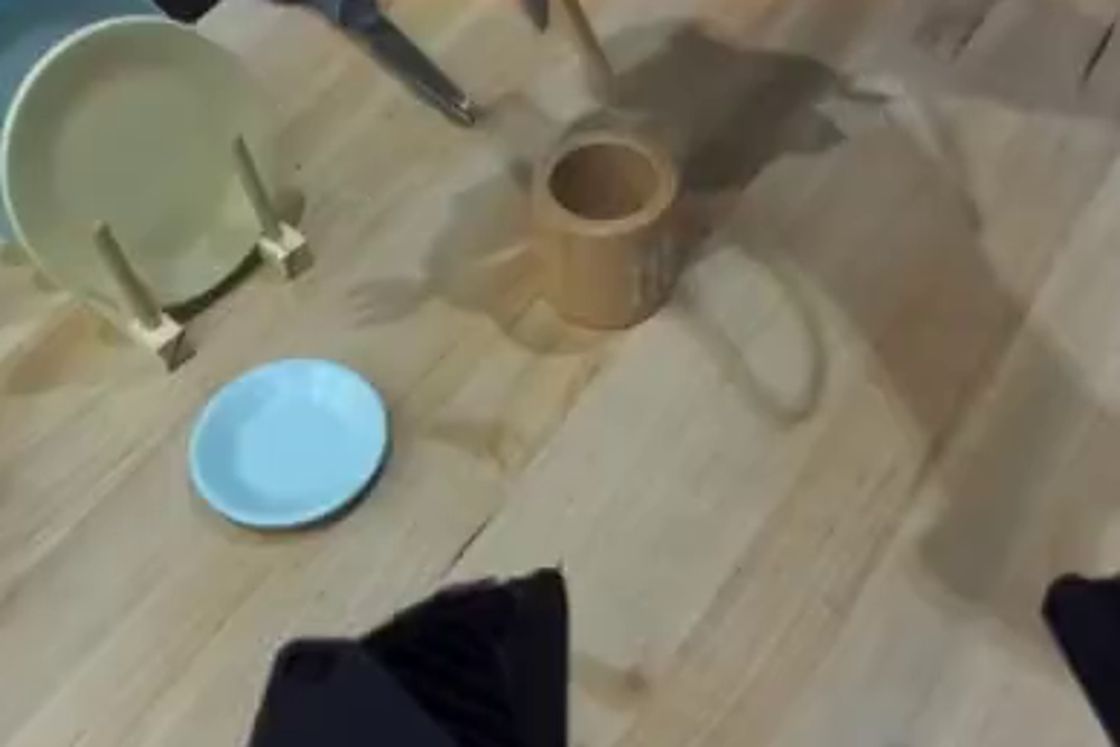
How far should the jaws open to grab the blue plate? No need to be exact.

0.08 m

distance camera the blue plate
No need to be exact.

0.43 m

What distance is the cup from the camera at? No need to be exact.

0.41 m

